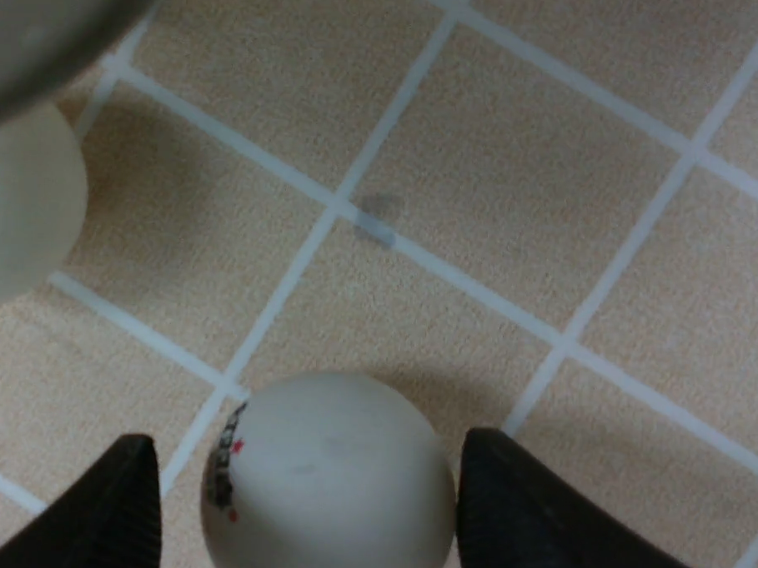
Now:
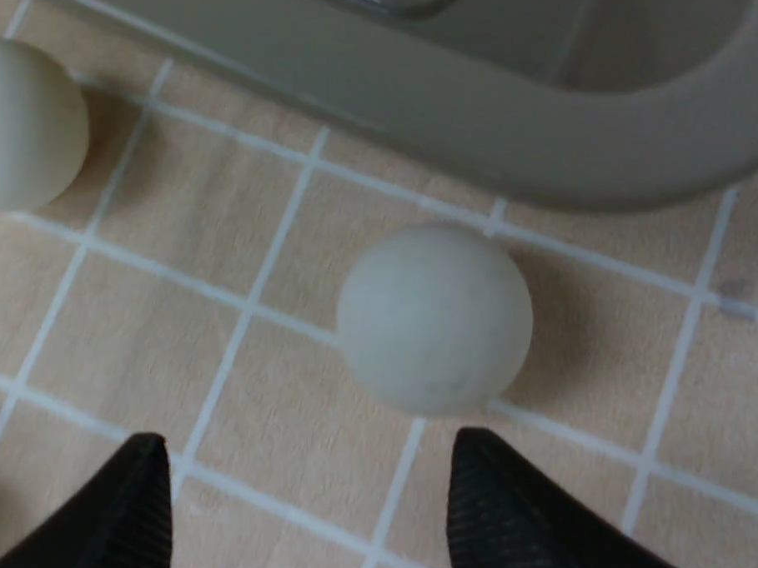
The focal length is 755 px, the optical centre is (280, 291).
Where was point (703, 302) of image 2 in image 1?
[339, 215]
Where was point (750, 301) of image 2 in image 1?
[393, 224]
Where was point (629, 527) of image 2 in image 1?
[189, 449]
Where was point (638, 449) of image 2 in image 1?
[221, 367]
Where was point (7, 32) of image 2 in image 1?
out of view
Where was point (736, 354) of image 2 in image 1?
[356, 282]
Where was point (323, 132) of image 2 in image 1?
out of view
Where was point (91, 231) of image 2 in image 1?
out of view
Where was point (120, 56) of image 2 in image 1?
out of view
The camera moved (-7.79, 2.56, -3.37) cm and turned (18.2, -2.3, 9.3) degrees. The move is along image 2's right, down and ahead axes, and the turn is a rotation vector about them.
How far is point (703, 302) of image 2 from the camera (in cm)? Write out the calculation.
In image 1: (339, 215)
Lens distortion: small
With the camera's turn undone = (339, 215) rotated by (-18.2, 2.3, -9.3) degrees = (377, 445)
Parallax in x = 377 - 703 = -326 px
Pixels from centre = 377 - 280 = 97 px
Depth = (focal length × move right - pixels from centre × move ahead) / parallax = (755 × (-7.79) - 97 × (-3.37)) / (-326) = (-5881.45 - (-326.89)) / (-326) = -5554.56 / (-326) = 17.0 cm
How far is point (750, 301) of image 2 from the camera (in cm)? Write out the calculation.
In image 1: (393, 224)
Lens distortion: small
With the camera's turn undone = (393, 224) rotated by (-18.2, 2.3, -9.3) degrees = (434, 446)
Parallax in x = 434 - 750 = -316 px
Pixels from centre = 434 - 280 = 154 px
Depth = (focal length × move right - pixels from centre × move ahead) / parallax = (755 × (-7.79) - 154 × (-3.37)) / (-316) = (-5881.45 - (-518.98)) / (-316) = -5362.47 / (-316) = 17.0 cm
